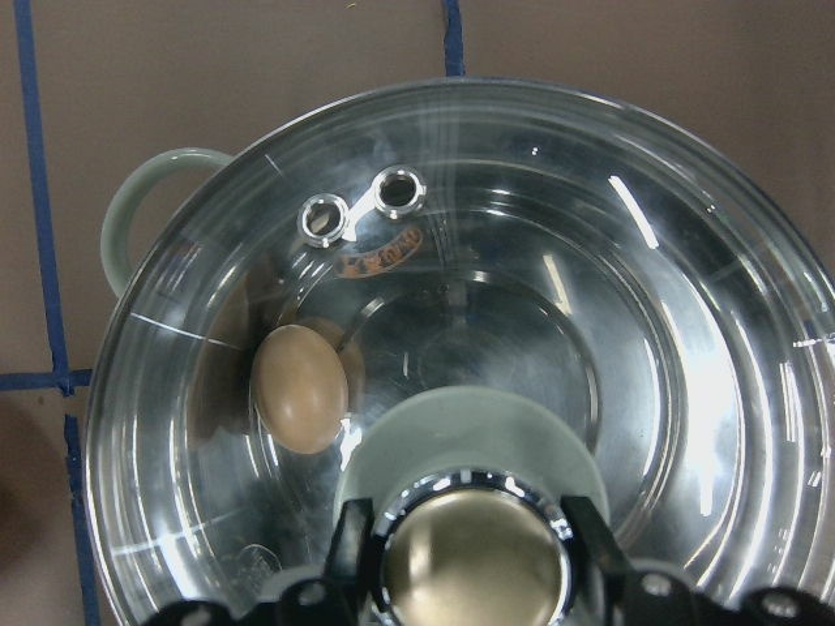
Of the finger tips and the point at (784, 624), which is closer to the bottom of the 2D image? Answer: The point at (784, 624) is nearer the bottom of the 2D image than the finger tips.
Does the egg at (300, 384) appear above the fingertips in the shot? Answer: Yes.
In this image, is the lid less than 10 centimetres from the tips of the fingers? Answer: No
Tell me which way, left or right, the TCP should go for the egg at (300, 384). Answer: Easy: left.
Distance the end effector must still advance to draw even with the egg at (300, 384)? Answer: Still 10.2 centimetres.
